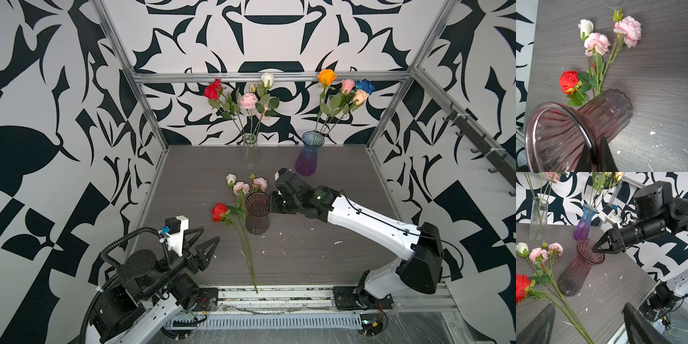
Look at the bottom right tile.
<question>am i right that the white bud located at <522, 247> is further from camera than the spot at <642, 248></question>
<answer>No.</answer>
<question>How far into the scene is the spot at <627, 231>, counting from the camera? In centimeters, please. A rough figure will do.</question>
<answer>28 centimeters.</answer>
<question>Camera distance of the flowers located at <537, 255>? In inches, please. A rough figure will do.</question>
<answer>15 inches.</answer>
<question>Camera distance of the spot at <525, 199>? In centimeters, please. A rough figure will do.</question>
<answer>50 centimeters.</answer>
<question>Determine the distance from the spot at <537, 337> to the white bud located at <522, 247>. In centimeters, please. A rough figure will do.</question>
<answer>44 centimeters.</answer>
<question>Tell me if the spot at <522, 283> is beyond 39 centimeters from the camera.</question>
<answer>No.</answer>
